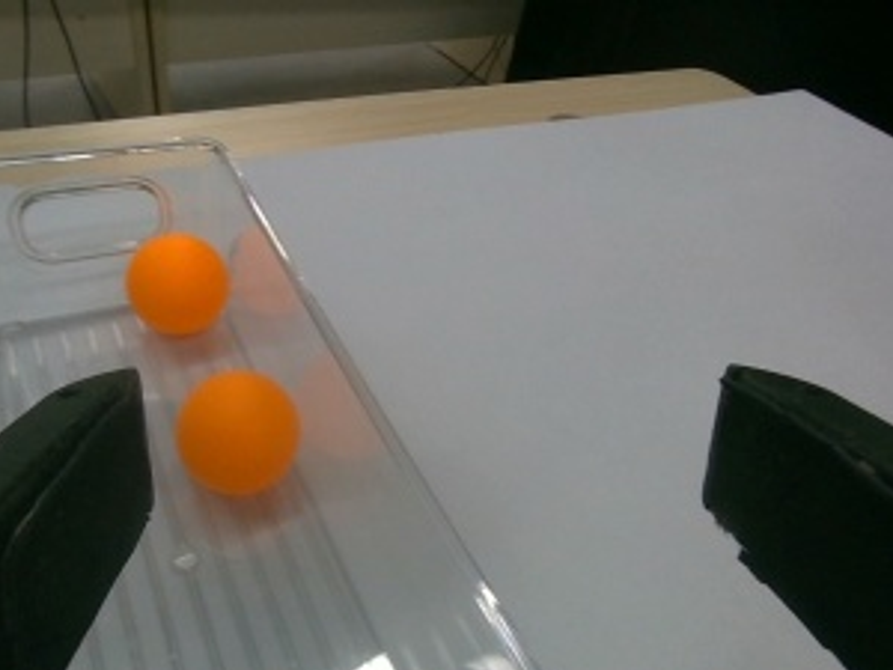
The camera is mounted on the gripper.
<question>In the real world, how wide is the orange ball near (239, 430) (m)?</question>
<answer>0.037 m.</answer>
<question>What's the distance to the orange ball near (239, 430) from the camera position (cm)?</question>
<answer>19.4 cm.</answer>
